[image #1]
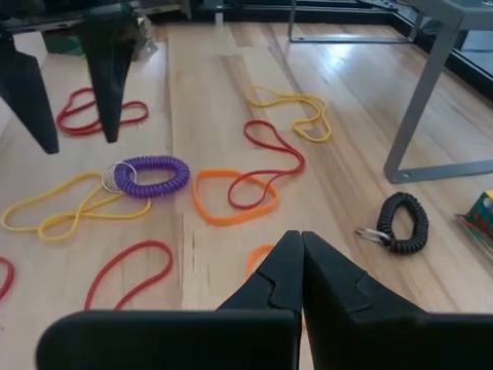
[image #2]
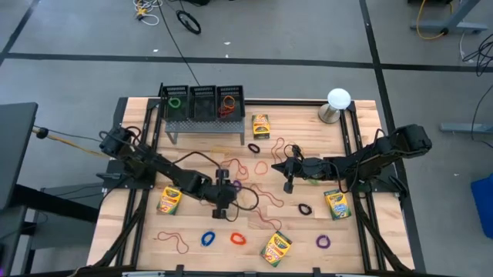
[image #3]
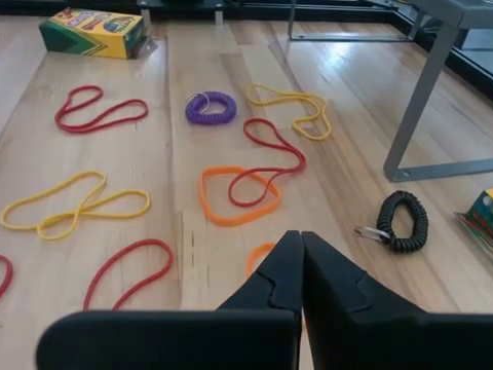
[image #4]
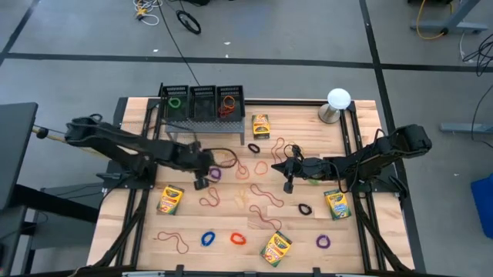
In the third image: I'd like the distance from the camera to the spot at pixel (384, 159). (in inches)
11.6in
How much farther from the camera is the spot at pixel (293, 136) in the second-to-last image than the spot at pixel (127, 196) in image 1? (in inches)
2.4in
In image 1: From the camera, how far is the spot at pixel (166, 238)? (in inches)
8.8in
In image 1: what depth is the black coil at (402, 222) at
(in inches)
9.4in
